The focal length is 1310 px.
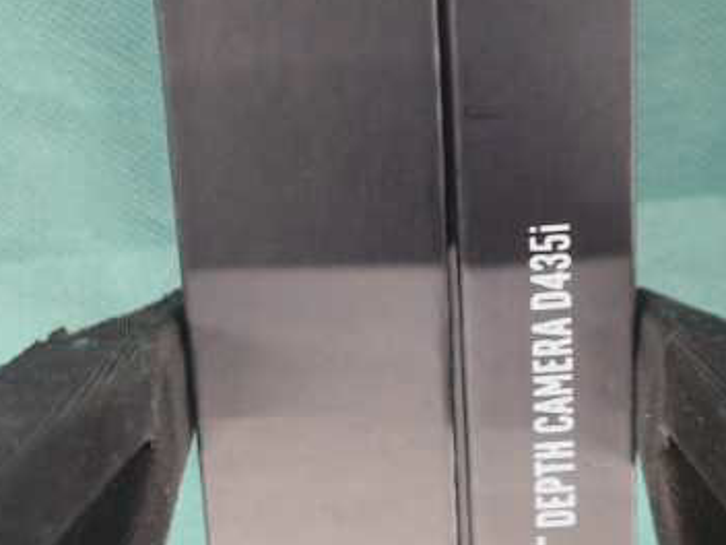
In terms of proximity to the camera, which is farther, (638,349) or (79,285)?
(79,285)

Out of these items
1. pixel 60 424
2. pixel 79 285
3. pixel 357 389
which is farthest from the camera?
pixel 79 285

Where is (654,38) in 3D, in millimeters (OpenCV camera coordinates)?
(53, -42, 236)

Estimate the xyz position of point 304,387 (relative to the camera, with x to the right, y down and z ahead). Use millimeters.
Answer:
(-7, 13, 153)

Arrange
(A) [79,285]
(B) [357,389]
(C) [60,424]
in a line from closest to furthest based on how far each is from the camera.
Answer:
1. (C) [60,424]
2. (B) [357,389]
3. (A) [79,285]

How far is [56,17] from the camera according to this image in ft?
0.748

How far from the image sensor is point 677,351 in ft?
0.469

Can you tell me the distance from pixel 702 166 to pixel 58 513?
0.524 ft

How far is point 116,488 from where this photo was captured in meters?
0.135

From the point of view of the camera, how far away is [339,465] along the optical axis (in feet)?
0.512

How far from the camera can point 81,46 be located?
0.754ft

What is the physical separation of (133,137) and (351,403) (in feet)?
0.326

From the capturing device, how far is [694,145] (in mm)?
244

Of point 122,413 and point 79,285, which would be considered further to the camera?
point 79,285

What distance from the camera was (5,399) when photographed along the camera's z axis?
12.2 cm

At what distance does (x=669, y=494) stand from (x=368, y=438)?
0.116 feet

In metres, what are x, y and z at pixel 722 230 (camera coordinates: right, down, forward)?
(0.069, -0.008, 0.250)

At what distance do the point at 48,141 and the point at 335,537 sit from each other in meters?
0.109

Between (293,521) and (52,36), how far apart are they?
110 millimetres

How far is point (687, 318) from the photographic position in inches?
5.79

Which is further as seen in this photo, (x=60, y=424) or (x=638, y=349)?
(x=638, y=349)

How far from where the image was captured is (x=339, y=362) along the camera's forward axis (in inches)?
6.00

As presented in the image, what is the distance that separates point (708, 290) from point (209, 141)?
0.455 feet
